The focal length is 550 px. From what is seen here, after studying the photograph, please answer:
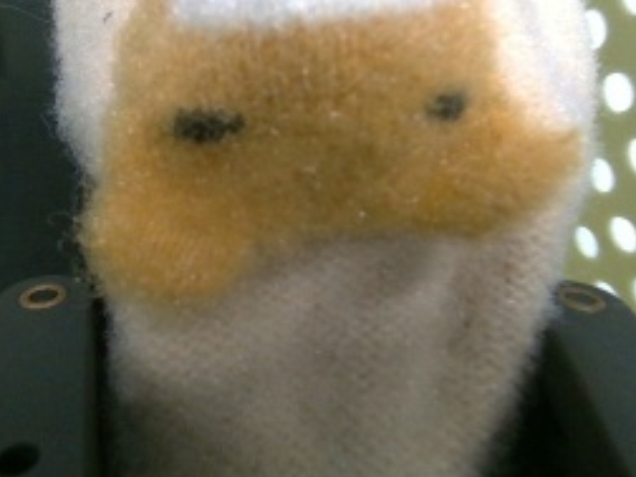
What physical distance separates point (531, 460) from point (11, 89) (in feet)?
0.49

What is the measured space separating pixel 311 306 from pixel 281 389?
0.47 inches

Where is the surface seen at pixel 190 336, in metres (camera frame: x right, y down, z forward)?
(-0.016, 0.012, 0.066)

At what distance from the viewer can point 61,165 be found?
14.0cm

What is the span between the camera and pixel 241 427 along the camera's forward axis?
0.07 metres

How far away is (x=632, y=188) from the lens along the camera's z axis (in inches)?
5.08

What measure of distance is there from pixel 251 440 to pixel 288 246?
0.03m

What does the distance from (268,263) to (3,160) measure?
4.42 inches

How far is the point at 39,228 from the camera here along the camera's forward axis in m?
0.14

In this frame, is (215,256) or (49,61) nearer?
(215,256)

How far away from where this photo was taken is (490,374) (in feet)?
0.24

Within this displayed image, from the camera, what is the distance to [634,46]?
0.12 m

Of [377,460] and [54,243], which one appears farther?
[54,243]

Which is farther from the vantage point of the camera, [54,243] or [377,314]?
[54,243]

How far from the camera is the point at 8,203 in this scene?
138 millimetres

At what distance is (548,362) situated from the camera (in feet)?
0.25

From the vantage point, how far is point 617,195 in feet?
0.44

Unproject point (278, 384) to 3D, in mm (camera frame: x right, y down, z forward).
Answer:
(-5, 18, 69)

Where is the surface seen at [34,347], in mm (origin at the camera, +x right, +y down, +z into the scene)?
(-36, 14, 66)

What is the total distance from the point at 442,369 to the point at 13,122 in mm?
131
